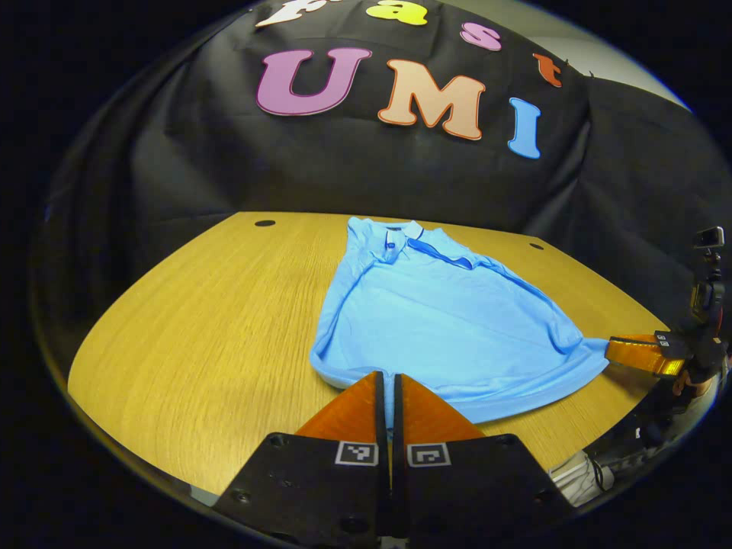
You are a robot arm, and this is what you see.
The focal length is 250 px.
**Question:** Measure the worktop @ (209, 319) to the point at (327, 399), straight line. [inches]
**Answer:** 7 in

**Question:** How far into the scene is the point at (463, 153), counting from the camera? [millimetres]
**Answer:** 613 mm

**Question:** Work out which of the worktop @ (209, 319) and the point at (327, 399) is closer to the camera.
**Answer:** the point at (327, 399)

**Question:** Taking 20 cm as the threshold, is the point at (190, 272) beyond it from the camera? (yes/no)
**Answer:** yes

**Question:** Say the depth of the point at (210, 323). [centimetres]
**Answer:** 23 cm

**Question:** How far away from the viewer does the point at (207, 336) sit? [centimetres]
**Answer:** 21 cm

